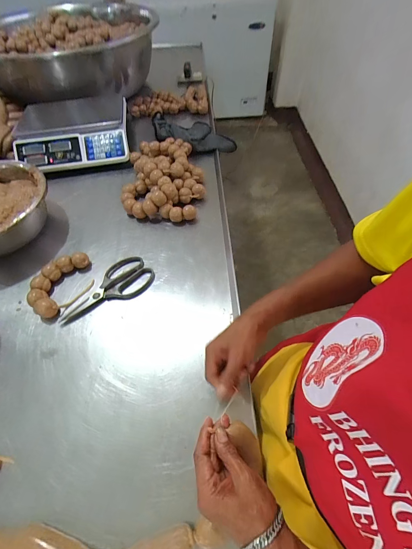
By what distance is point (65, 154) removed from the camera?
752 mm

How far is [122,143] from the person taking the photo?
0.77 metres

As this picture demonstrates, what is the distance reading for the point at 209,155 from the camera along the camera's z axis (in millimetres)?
842

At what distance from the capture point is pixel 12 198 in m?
0.60

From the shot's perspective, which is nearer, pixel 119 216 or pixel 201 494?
pixel 201 494

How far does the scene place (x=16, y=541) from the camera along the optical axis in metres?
0.34

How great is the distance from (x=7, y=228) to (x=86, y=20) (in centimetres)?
101.4

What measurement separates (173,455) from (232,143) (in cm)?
83.4

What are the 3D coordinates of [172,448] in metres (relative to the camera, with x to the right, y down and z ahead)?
(-0.051, 0.265, 0.403)

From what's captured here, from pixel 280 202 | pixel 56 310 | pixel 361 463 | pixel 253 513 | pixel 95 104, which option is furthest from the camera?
pixel 280 202

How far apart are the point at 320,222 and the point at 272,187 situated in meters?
0.41

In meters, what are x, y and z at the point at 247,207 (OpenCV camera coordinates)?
(0.288, -0.462, 1.830)

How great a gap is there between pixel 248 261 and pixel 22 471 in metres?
1.34

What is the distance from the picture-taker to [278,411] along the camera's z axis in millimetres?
374

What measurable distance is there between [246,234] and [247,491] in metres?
1.50

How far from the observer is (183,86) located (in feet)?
3.62

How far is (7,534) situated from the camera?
34.6 cm

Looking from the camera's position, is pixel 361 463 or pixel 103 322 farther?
pixel 103 322

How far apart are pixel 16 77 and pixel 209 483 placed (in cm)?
123.8

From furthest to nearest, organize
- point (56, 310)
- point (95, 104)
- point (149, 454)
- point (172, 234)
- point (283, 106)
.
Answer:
point (283, 106), point (95, 104), point (172, 234), point (56, 310), point (149, 454)

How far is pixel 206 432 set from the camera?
33.4 cm

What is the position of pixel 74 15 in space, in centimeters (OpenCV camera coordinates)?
(-49.5, -97.9, 100.3)
